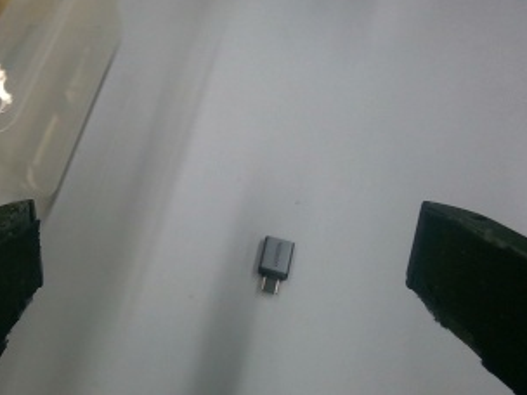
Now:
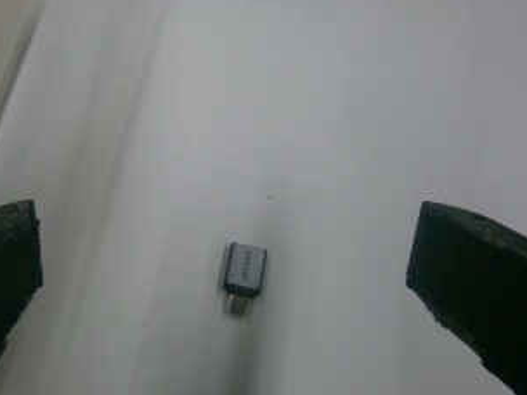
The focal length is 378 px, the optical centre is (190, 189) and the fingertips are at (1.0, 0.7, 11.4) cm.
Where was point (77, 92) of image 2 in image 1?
[144, 113]
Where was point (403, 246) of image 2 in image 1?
[406, 246]
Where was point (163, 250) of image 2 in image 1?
[210, 239]
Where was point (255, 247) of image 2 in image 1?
[285, 240]
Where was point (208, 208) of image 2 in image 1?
[248, 208]
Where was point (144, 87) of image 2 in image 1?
[199, 110]
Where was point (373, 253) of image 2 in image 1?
[383, 253]
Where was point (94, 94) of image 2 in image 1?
[158, 114]
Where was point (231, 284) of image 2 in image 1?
[264, 269]
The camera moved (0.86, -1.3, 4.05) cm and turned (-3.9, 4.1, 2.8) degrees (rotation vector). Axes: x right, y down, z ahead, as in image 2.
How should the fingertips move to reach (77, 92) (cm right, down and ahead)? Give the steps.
Match in image 1: (144, 113)
Lens distortion: small
Corrected for the turn = (144, 113) rotated by (3.9, -4.1, -2.8) degrees = (111, 88)
Parallax in x = 111 - 77 = 34 px
Pixels from centre = 111 - 190 = -79 px
Depth = (focal length * move right - pixels from centre * move ahead) / parallax = (378 * 0.86 - (-79) * 4.05) / 34 = (325.08 - (-319.95)) / 34 = 645.03 / 34 = 19.0 cm
Right of the camera = (x - centre x) * depth / focal length = (77 - 190) * 19.0 / 378 = -5.7 cm
Down from the camera = (y - centre y) * depth / focal length = (92 - 189) * 19.0 / 378 = -4.9 cm
Offset = (right, down, depth) - fingertips = (-5.7, -4.9, 19.0) - (1.0, 0.7, 11.4) = (-6.7, -5.6, 7.6) cm
Would the fingertips close on that exact spot? no
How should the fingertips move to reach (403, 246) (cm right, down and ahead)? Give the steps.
Match in image 1: (406, 246)
Lens distortion: small
Corrected for the turn = (406, 246) rotated by (3.9, -4.1, -2.8) degrees = (372, 209)
Parallax in y = 209 - 246 = -37 px
Pixels from centre = 209 - 189 = 20 px
Depth = (focal length * move down - pixels from centre * move ahead) / parallax = (378 * (-1.3) - 20 * 4.05) / (-37) = (-491.4 - 81) / (-37) = -572.4 / (-37) = 15.5 cm
Right of the camera = (x - centre x) * depth / focal length = (403 - 190) * 15.5 / 378 = 8.7 cm
Down from the camera = (y - centre y) * depth / focal length = (246 - 189) * 15.5 / 378 = 2.3 cm
Offset = (right, down, depth) - fingertips = (8.7, 2.3, 15.5) - (1.0, 0.7, 11.4) = (7.7, 1.6, 4.1) cm
Would the fingertips close on that exact spot? no
